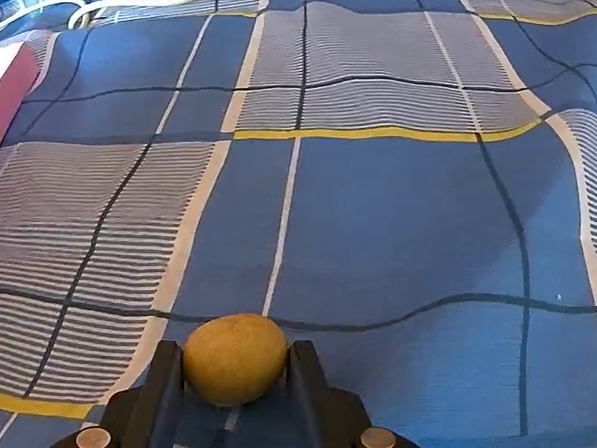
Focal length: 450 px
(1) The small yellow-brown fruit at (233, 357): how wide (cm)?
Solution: roughly 2.7 centimetres
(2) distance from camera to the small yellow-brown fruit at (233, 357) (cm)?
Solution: roughly 11.2 centimetres
